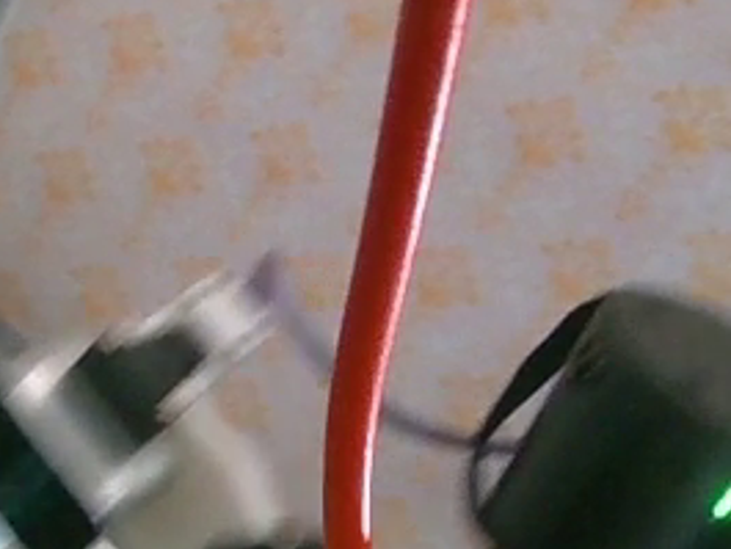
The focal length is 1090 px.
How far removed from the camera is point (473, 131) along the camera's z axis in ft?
2.369

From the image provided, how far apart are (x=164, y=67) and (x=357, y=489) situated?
746 mm

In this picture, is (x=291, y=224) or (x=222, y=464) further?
(x=291, y=224)

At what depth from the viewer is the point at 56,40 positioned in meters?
0.814

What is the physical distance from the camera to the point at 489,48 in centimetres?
70.5

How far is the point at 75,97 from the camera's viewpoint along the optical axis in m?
0.821

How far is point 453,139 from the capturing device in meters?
0.728

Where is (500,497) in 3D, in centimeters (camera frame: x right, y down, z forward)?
(3.1, 5.1, 24.9)

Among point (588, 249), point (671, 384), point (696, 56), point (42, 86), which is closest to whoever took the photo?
point (671, 384)

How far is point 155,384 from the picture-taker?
22.9 centimetres

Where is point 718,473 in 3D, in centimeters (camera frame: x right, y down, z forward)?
(6.9, 3.9, 21.2)

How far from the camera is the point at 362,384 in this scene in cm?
7.3

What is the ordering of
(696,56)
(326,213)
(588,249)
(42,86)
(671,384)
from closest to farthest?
(671,384) < (696,56) < (588,249) < (326,213) < (42,86)

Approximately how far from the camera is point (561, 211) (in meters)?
0.715

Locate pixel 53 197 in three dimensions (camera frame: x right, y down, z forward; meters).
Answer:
(-0.246, -0.061, 0.852)

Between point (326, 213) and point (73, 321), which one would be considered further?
point (73, 321)

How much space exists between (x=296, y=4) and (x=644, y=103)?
244 mm

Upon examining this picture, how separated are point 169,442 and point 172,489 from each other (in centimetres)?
1.1

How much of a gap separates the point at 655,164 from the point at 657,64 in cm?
6.3

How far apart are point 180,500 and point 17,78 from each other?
0.676 metres

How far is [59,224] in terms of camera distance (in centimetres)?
85.6

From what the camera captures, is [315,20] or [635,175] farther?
[315,20]

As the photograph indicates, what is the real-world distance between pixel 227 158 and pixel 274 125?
0.150 feet
